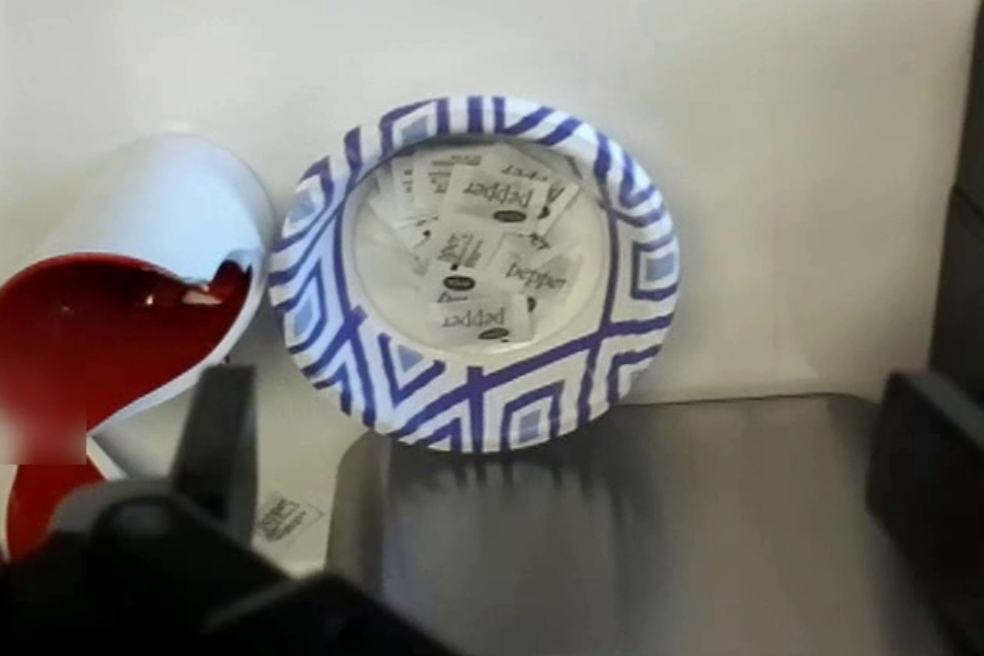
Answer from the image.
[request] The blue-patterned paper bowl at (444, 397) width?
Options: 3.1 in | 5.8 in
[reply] 5.8 in
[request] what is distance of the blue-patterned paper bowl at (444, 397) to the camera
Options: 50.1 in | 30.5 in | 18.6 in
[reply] 18.6 in
